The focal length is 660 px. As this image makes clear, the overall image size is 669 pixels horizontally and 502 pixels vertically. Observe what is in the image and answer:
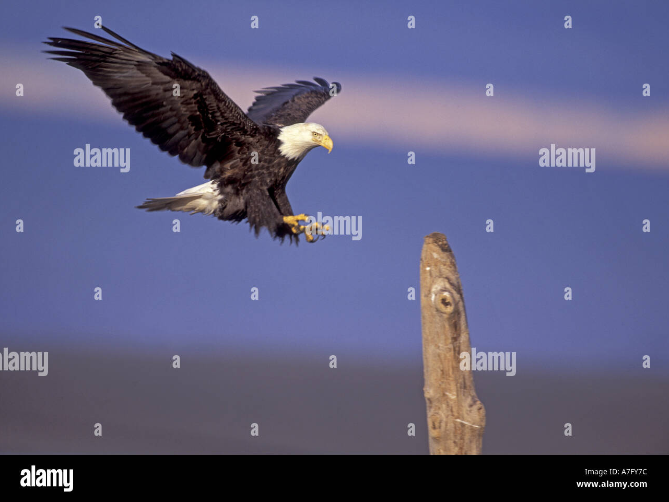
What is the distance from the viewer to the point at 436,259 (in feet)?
9.64

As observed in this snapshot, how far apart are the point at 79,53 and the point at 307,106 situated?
187 cm

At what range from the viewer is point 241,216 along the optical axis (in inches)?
171

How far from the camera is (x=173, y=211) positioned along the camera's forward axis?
446 centimetres

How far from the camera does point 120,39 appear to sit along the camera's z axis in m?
3.59

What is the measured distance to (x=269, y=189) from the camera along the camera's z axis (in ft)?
14.1

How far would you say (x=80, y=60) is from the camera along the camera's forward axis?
3.75 metres

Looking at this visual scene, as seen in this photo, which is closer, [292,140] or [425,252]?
[425,252]

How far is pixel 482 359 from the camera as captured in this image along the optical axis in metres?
4.09

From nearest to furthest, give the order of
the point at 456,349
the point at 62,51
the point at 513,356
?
the point at 456,349, the point at 62,51, the point at 513,356

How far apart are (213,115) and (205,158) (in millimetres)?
363

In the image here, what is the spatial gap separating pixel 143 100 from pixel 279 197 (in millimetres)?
1043

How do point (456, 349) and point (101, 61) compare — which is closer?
point (456, 349)

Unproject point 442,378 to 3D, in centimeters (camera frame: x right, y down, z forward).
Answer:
(48, 57, 291)

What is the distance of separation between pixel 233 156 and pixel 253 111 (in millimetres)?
1326

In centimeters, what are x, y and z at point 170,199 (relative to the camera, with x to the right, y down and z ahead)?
(-105, -33, 421)

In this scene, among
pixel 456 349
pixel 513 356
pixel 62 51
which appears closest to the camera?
pixel 456 349

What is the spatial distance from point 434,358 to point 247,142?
2006mm

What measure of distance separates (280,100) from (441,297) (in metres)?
3.17

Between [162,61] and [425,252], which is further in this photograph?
[162,61]

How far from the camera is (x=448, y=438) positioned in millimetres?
2928

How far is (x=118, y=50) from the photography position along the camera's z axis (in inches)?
148

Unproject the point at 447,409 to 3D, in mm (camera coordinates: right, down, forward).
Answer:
(501, 705, 2915)
